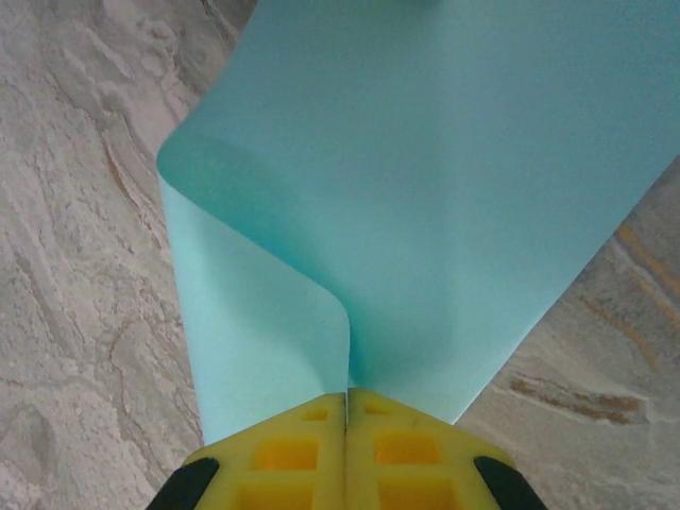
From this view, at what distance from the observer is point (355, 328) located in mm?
97

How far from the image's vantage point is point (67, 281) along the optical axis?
14.1cm

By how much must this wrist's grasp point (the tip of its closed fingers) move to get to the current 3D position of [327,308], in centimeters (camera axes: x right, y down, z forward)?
(-0.4, -2.3, 0.6)

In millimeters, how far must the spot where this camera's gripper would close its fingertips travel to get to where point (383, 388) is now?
10

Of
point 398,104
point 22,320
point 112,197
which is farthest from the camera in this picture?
point 22,320

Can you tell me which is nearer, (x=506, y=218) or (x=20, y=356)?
(x=506, y=218)

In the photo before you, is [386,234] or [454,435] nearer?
[454,435]

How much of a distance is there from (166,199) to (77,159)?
4.3 centimetres

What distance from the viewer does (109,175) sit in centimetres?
13.1

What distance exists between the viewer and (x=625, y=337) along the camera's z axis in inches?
3.11

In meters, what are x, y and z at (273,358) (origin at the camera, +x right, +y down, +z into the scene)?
(-0.017, 0.026, 0.106)

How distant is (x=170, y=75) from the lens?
119 millimetres

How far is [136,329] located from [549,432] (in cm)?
11.6

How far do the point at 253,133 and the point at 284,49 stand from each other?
0.86 inches

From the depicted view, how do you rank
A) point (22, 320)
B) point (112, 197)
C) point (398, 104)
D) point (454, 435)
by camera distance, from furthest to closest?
point (22, 320) > point (112, 197) > point (398, 104) > point (454, 435)

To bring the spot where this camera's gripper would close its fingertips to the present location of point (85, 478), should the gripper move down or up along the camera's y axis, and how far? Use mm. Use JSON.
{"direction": "down", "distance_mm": 41}

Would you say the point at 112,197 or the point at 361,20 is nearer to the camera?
the point at 361,20

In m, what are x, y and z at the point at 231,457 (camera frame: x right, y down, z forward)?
(-0.017, 0.032, 0.064)

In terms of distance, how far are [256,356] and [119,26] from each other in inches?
4.29

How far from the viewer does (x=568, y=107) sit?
78 millimetres

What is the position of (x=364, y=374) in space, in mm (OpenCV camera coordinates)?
(5, 28, 96)

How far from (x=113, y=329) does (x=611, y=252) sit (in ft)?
0.455

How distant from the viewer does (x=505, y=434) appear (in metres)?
0.088

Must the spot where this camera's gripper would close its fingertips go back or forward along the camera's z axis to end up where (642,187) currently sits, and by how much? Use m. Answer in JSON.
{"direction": "back", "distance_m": 0.017}

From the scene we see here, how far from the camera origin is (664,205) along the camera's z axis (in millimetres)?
76

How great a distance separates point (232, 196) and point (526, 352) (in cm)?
8.0

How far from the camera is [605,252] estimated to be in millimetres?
80
